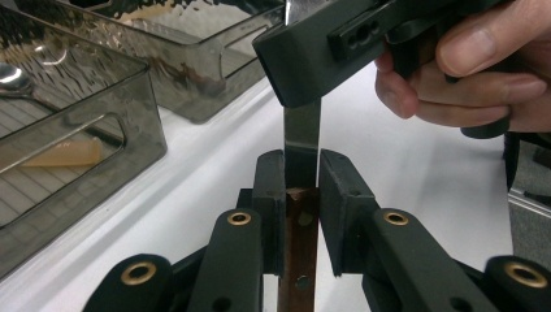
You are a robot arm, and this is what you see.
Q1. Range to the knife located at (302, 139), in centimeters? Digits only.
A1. 10.0

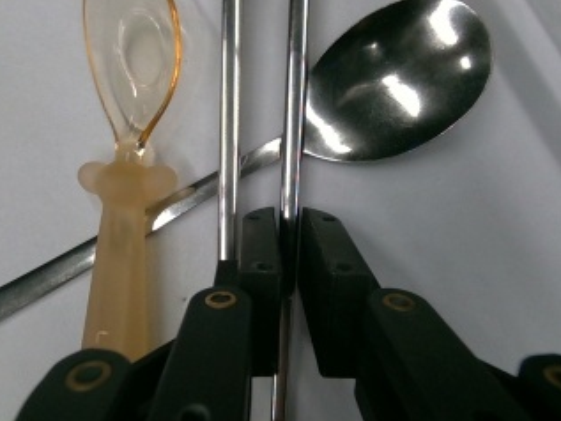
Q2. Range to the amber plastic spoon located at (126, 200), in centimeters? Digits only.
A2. 9.9

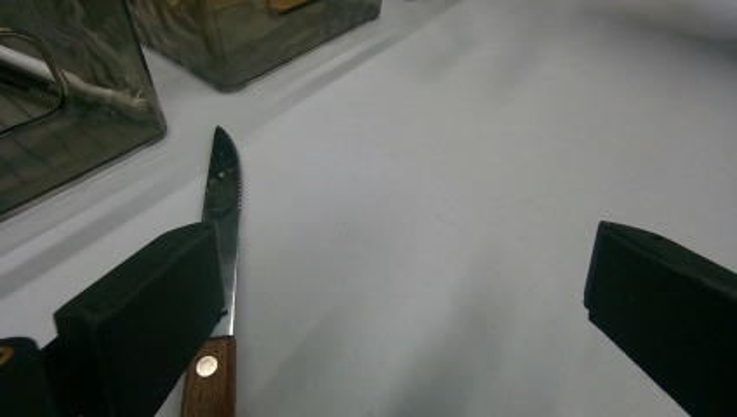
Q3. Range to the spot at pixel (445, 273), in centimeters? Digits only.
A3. 15.1

